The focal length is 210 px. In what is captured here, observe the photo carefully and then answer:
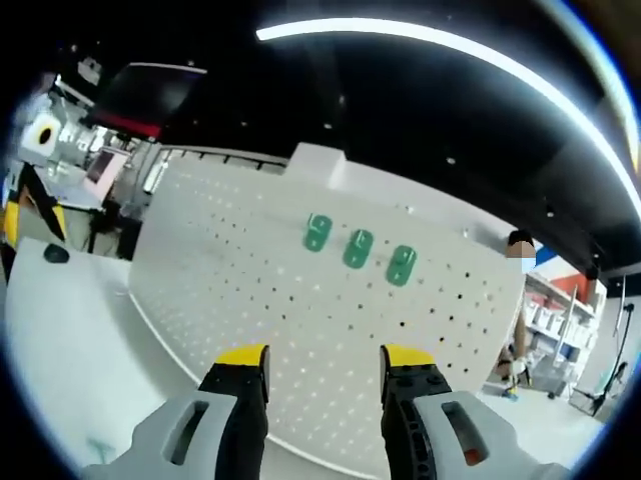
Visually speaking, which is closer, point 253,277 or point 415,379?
point 415,379

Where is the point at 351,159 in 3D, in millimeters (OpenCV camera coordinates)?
(391, -1277, 2889)

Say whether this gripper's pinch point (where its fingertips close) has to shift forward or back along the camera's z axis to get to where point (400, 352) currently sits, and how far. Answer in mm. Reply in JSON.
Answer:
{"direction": "back", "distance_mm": 34}

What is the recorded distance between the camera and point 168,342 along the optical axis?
296mm

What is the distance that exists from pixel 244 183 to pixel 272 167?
12.290 ft

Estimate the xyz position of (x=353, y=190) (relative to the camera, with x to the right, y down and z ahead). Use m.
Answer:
(0.401, -0.788, 2.860)

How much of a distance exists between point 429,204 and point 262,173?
9.007 feet

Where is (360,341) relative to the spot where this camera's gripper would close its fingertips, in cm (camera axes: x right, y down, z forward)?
(2.9, 5.0, 9.1)

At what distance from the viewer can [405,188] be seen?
2.680 m

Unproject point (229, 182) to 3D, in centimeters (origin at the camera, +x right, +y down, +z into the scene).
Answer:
(-15.3, -10.5, 31.0)

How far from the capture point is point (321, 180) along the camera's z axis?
2763 mm

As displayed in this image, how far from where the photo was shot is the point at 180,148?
4.332 m

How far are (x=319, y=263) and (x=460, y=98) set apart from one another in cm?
200.8

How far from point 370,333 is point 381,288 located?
0.170 ft

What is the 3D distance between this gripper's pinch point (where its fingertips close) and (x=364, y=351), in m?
0.112

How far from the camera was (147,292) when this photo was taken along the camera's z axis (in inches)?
13.16

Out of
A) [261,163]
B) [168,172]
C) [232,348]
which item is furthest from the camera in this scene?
[261,163]

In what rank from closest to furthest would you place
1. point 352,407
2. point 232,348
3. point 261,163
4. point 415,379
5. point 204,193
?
point 415,379 → point 352,407 → point 232,348 → point 204,193 → point 261,163

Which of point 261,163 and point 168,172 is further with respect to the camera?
point 261,163

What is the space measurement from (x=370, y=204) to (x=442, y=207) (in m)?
2.765

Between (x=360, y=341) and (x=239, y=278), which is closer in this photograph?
(x=360, y=341)

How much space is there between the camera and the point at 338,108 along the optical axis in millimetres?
2031

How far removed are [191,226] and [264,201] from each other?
156 mm

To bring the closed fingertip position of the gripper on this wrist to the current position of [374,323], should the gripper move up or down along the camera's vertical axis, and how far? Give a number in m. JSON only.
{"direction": "down", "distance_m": 0.029}

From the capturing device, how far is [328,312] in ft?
0.766

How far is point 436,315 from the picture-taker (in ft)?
0.660

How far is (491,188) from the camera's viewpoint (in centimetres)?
195.3
